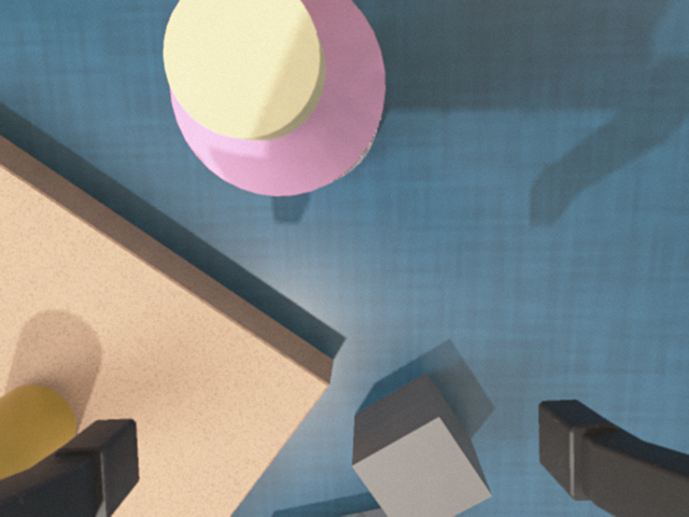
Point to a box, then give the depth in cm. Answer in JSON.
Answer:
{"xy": [144, 345], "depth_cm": 20.4}

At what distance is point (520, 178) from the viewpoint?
210mm

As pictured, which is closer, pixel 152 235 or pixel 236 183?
pixel 236 183

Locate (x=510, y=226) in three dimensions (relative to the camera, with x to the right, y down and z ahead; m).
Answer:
(0.074, -0.014, 0.214)

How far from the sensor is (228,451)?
0.696 ft

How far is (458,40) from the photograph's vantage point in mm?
201

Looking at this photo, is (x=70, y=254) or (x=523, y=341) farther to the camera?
(x=523, y=341)

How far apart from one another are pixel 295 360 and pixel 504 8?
16.9 centimetres

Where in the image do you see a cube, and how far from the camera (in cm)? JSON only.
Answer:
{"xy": [417, 455], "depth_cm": 19.3}

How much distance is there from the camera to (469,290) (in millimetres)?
221

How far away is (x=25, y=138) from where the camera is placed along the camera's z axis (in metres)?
0.217

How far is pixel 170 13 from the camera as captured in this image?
0.669 ft

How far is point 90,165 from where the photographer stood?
0.218m

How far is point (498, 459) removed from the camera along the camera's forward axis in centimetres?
23.6

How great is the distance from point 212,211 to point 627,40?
18.9 centimetres

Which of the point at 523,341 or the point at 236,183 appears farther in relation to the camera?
the point at 523,341

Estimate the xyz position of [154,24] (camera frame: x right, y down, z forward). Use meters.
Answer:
(-0.080, -0.099, 0.205)

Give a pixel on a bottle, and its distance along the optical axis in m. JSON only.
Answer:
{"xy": [275, 89], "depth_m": 0.093}

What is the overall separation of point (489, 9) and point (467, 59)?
0.069ft

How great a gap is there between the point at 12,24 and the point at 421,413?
0.786 ft
